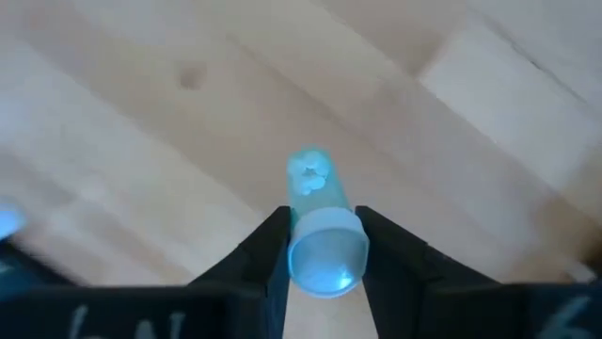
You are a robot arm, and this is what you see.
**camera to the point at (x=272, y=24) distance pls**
18.9 centimetres.

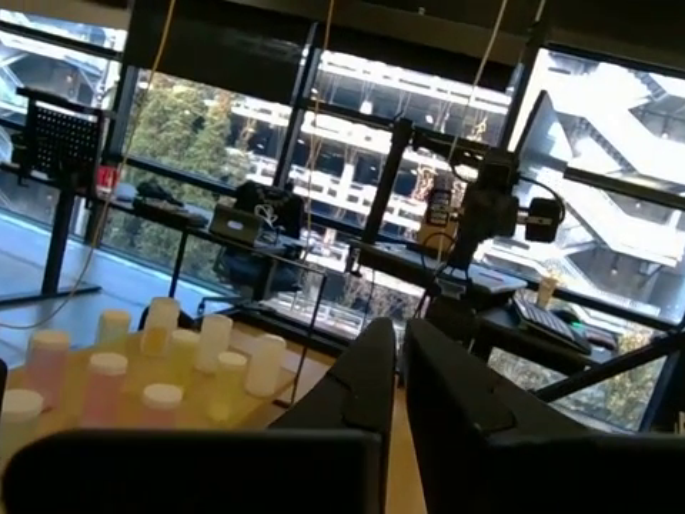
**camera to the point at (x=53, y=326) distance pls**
255.2 centimetres.

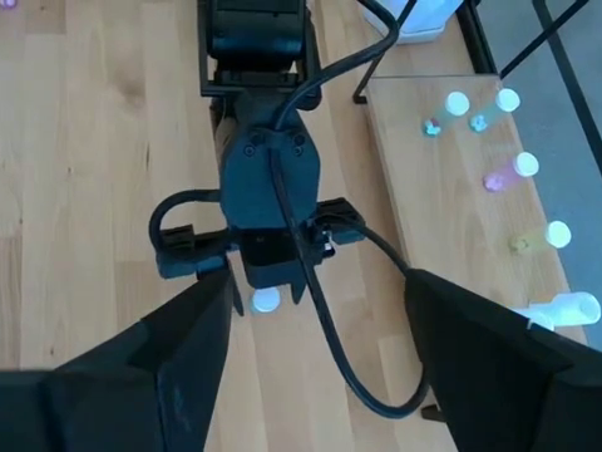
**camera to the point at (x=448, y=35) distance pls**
63.3 centimetres.

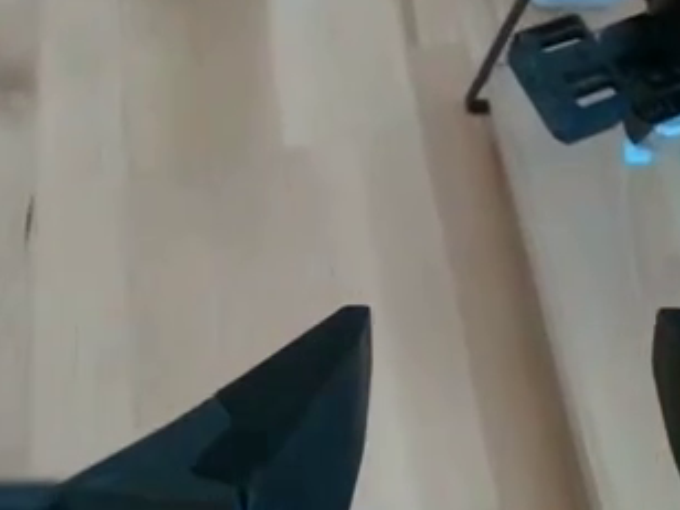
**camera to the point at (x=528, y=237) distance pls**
41.9 centimetres.

